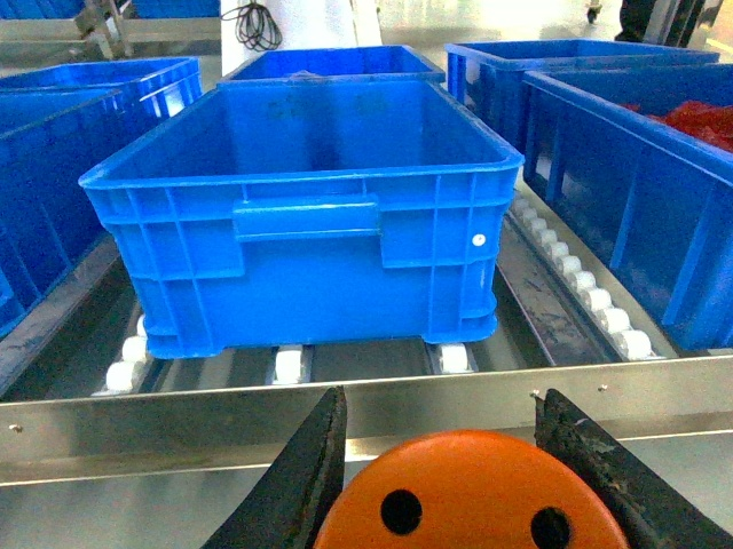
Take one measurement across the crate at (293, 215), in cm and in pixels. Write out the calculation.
Real span ≈ 29.9 cm
Opposite edges: (106, 226), (507, 203)
Apparent span = √((507 − 106)² + (226 − 203)²) = 402 px
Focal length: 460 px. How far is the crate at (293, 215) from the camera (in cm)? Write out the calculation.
Depth = focal length × real span ÷ apparent span = 460 × 29.9 ÷ 402 = 34.2 cm
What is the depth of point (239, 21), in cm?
138.2
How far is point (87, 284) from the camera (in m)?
0.490
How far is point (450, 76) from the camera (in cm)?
108.9
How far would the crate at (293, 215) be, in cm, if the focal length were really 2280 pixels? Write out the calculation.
Depth = focal length × real span ÷ apparent span = 2280 × 29.9 ÷ 402 = 169.6 cm
